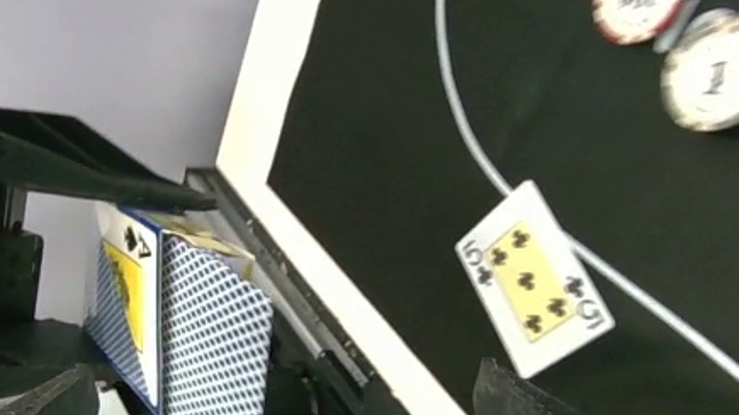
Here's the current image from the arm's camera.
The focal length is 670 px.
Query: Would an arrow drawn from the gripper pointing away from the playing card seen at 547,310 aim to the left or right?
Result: left
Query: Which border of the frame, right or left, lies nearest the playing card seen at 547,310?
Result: right
